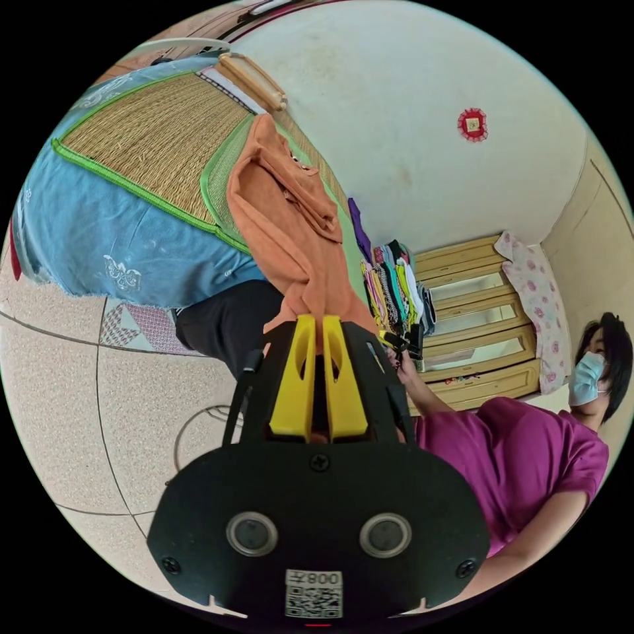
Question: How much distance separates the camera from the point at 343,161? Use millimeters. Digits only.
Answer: 1090

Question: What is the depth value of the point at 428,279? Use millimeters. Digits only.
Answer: 2159

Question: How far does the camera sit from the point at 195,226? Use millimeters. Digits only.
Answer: 244

